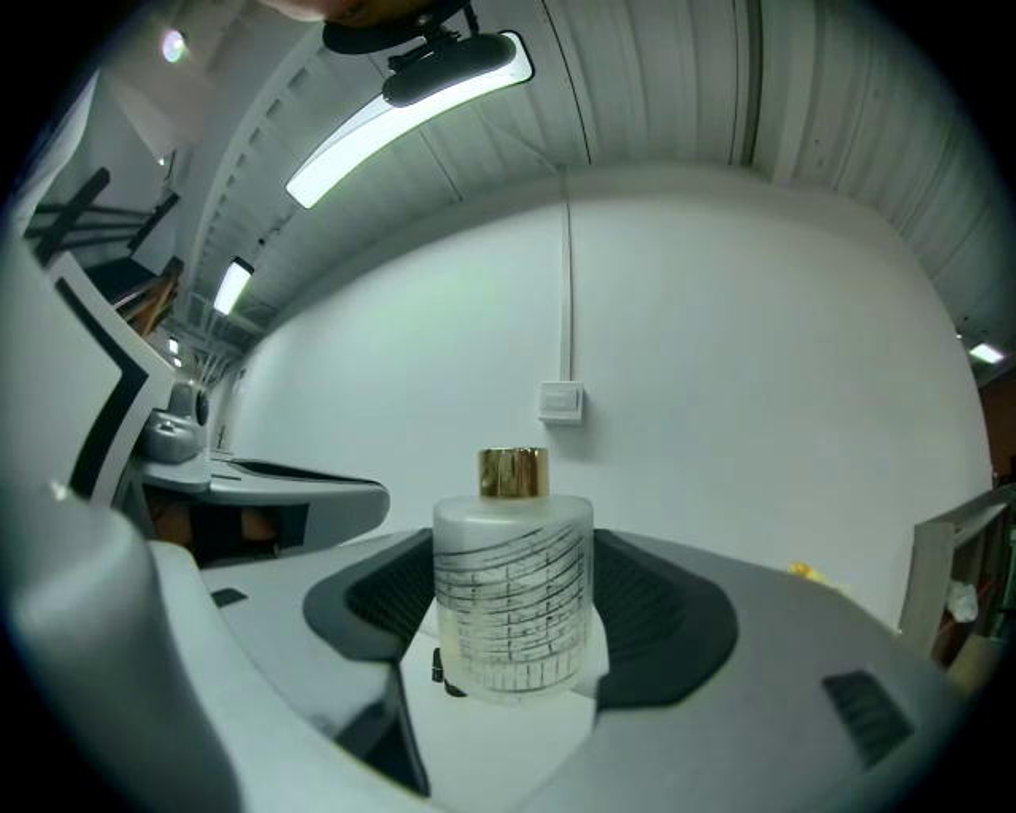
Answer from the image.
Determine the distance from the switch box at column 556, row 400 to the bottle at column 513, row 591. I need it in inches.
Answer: about 17.4 inches
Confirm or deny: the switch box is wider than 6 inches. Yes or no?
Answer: no
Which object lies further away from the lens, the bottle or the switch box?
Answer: the switch box
